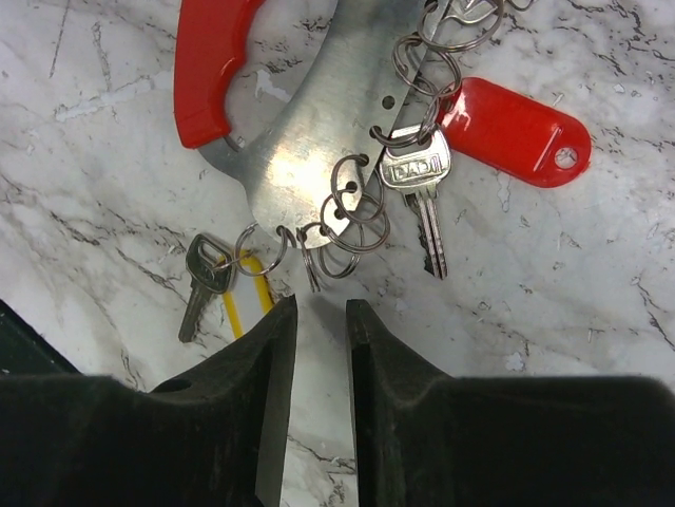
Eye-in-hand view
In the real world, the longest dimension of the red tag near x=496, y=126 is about 4.5 cm.
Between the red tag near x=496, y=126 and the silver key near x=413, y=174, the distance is 2.9 cm.
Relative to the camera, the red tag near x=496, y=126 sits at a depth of 12.8 cm.
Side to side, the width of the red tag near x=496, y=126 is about 2.2 cm.
